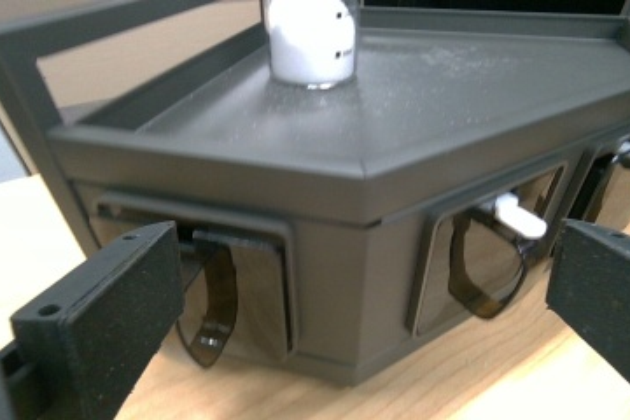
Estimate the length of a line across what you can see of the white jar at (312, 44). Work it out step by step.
Real span ≈ 4.9 cm
Edges: (270, 44), (354, 44)
Span in pixels = 354 − 270 = 84 px
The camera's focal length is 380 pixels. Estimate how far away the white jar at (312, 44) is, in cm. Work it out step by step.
Distance from the camera = focal length × real span ÷ span in pixels = 380 × 4.9 ÷ 84 = 22.2 cm
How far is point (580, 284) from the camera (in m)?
0.081
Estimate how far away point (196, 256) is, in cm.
11.6
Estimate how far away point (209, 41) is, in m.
1.448
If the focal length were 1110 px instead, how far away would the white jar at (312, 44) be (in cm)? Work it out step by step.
Distance from the camera = focal length × real span ÷ span in pixels = 1110 × 4.9 ÷ 84 = 64.8 cm
